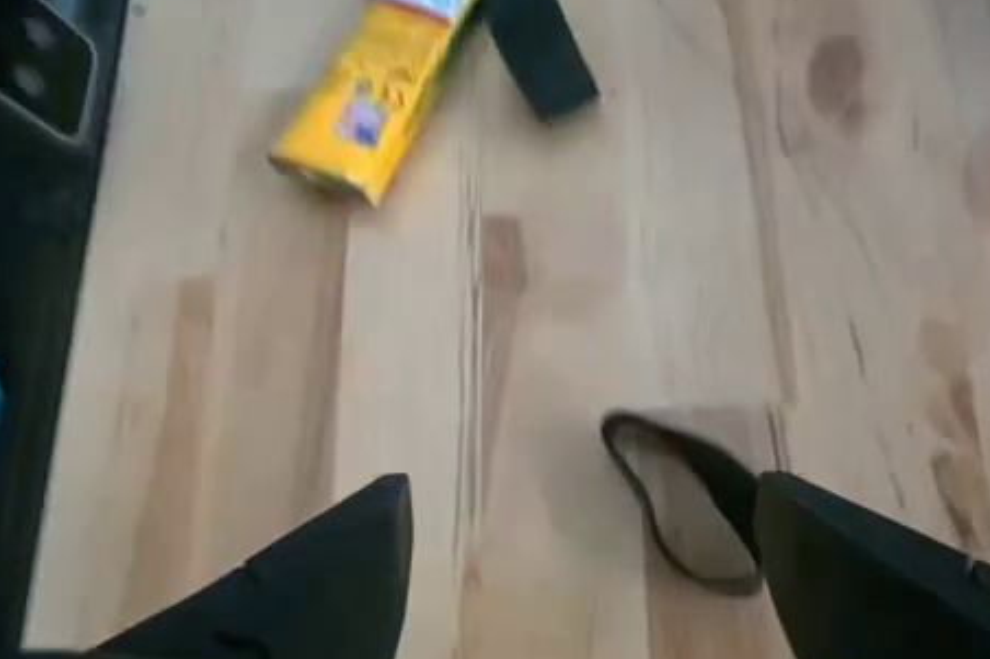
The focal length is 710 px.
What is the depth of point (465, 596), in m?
0.19
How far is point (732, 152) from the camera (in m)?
0.21
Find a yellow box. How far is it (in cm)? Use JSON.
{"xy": [349, 136], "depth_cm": 21.5}
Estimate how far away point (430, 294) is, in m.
0.22
